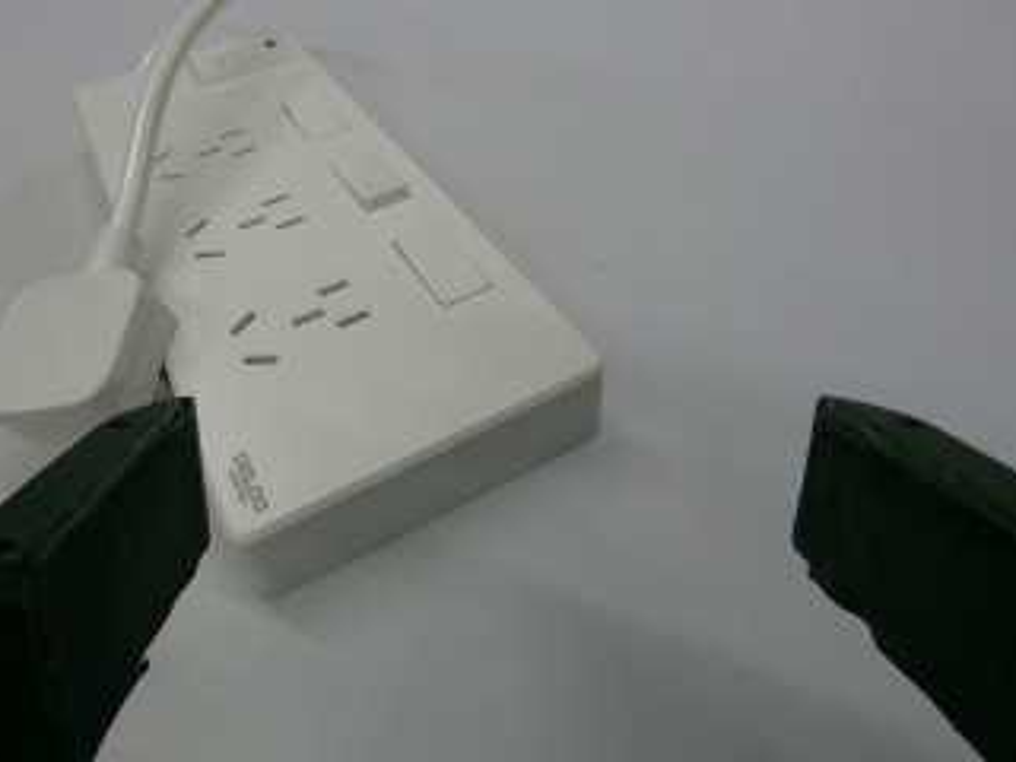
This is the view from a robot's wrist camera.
Query: Slicing the image top to bottom at a point between the power strip and the plug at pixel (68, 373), would the plug be in the right or left half?
Result: left
Query: Would pulling the plug toward the switch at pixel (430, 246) mean dragging it to the left in the image?
Result: no
Query: Which of the plug or the switch has the larger y coordinate if y increases downward in the image?
Result: the plug
